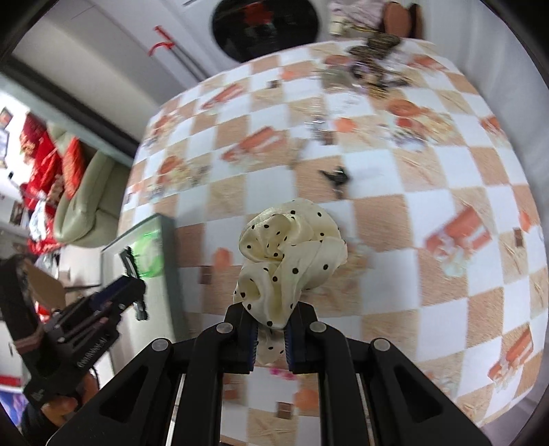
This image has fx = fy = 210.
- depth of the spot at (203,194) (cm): 31.1
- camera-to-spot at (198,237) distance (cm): 29.3
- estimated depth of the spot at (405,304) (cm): 17.7
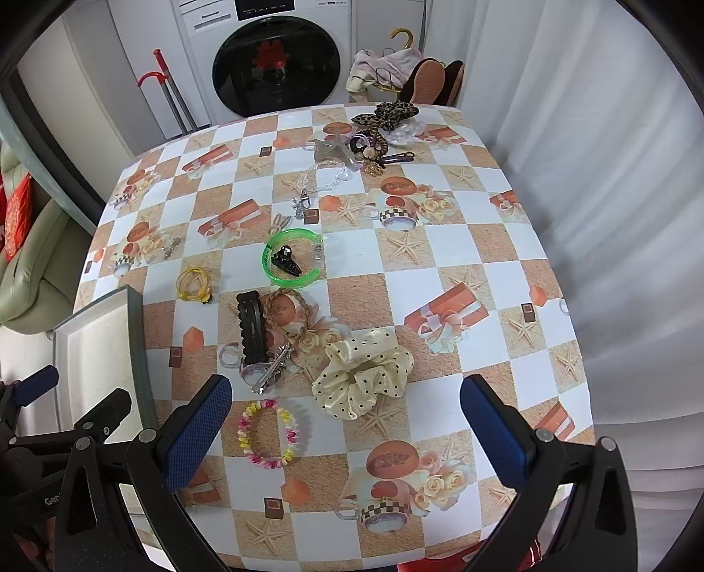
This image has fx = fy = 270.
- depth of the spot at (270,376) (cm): 26.2
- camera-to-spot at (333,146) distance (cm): 36.6
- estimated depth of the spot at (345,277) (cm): 31.1
